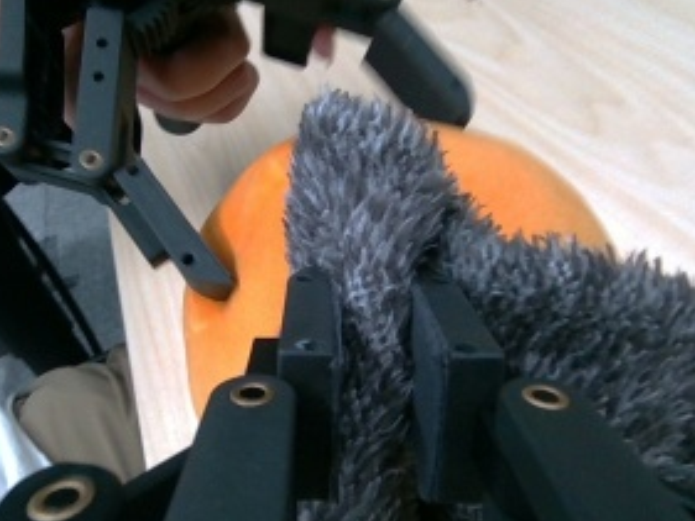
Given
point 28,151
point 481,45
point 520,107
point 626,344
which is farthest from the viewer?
point 481,45

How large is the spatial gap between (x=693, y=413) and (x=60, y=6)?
17.5cm

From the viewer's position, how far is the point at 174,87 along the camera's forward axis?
17.4 cm

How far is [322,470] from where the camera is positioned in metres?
0.072

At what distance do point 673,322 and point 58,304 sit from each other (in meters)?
0.498

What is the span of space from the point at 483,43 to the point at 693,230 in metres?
0.166

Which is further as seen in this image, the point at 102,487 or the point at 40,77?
the point at 40,77

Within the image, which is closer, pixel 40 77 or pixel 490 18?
pixel 40 77

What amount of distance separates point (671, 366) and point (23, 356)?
0.545 m

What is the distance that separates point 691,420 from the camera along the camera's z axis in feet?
0.288

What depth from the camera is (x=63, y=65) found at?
0.480ft

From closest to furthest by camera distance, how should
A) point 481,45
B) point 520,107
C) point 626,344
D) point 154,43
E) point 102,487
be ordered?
point 102,487 → point 626,344 → point 154,43 → point 520,107 → point 481,45

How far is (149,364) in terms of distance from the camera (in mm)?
233

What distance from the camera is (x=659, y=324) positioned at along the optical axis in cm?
9.1

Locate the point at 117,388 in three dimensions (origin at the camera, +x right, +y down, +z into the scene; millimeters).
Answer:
(-144, 81, 327)

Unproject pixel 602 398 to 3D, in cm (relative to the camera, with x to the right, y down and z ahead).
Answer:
(4.2, 2.3, 9.1)

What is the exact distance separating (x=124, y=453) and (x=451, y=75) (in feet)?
0.869

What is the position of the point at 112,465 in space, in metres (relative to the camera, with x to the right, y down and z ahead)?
(-0.132, 0.115, 0.291)

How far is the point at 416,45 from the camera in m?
0.160

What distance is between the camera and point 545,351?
93mm

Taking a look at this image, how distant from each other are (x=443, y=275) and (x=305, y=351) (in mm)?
33

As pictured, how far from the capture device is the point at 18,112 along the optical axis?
13.0 centimetres

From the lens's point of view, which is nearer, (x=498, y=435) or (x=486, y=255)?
(x=498, y=435)
